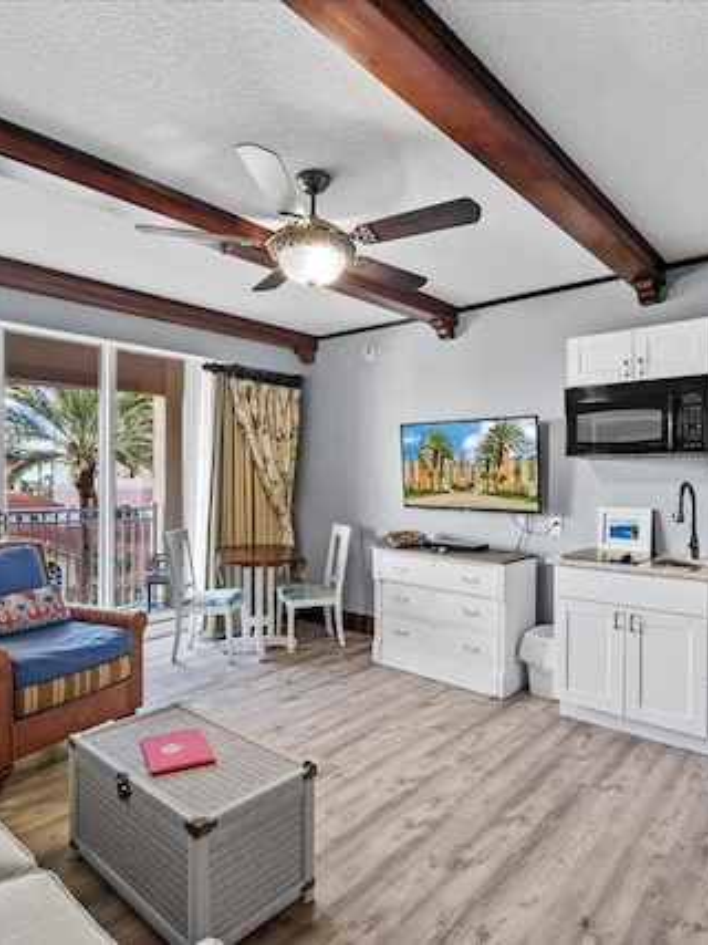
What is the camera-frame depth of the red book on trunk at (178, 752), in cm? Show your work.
Opposite edges: (143, 758), (210, 744)
Actual span across the view ≈ 22.2 cm
Span in pixels = √((210 − 143)² + (758 − 744)²) = 68 px
Focal length ≈ 630 px
Distance = focal length × actual span / span in pixels = 630 × 22.2 / 68 = 205.7 cm
